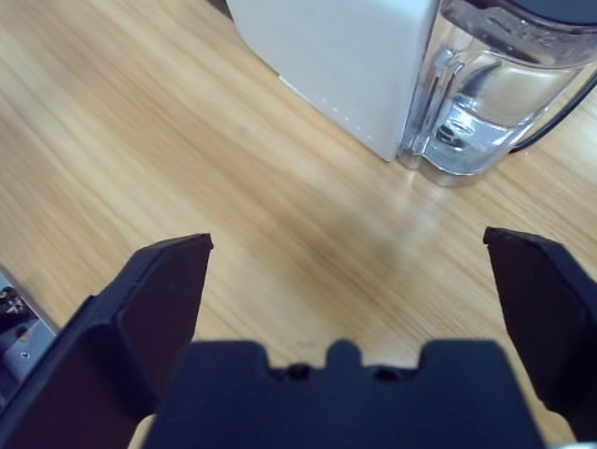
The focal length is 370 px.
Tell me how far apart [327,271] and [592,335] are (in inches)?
8.70

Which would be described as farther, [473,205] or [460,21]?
[473,205]

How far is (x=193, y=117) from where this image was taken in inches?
13.33

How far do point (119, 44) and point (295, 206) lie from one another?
0.231m

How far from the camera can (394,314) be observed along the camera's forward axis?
0.875 feet

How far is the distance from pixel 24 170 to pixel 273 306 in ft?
0.812

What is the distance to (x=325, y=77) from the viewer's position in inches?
10.63

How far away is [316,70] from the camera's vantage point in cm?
27.2

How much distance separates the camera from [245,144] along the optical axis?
324mm

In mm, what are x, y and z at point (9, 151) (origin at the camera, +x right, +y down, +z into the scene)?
(-250, -62, 352)

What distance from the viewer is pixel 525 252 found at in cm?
9.2

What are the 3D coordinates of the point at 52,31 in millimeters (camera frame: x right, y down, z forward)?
(-232, -182, 388)

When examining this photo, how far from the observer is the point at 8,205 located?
336mm

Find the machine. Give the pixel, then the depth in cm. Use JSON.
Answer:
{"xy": [332, 26], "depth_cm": 21.7}

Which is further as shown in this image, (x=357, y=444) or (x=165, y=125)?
(x=165, y=125)

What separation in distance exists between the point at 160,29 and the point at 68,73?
0.303ft

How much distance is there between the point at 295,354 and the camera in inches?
10.62

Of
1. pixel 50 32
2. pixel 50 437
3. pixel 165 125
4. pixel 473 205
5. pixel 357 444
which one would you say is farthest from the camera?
pixel 50 32
